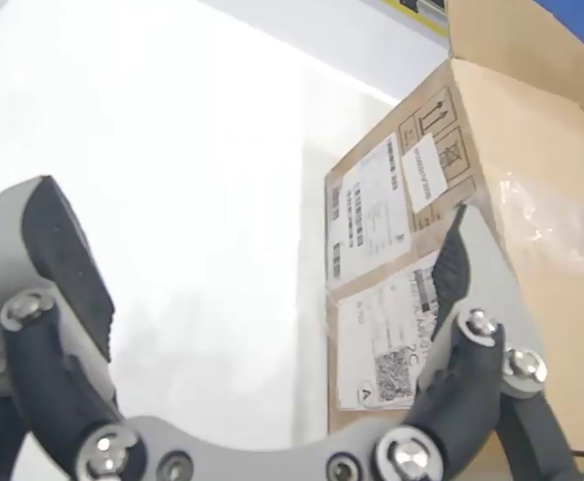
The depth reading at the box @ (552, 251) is 215 mm.
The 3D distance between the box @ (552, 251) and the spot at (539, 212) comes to 23 mm.
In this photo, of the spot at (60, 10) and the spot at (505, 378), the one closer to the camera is the spot at (505, 378).
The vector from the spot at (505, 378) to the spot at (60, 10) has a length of 416 mm.
